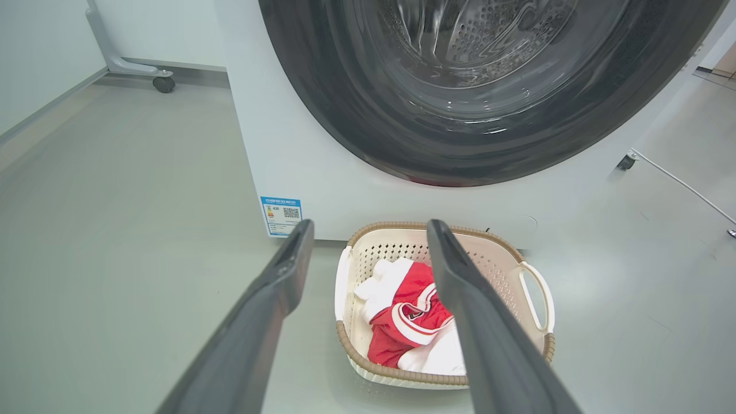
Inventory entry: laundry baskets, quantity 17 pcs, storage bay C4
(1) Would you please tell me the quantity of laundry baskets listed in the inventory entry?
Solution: 17 pcs
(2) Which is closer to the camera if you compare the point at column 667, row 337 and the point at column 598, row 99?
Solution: the point at column 598, row 99
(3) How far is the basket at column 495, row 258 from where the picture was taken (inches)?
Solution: approx. 19.1 inches
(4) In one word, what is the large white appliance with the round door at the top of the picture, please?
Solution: Washer
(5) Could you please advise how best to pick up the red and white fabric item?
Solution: Pinch a loose fold gently and lift it straight up so it doesn't snag on the basket.
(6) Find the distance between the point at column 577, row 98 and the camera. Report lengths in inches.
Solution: approx. 14.4 inches
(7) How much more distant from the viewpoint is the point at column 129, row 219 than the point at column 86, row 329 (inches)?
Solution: approx. 6.5 inches
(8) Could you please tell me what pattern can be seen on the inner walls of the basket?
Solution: Rows of small holes
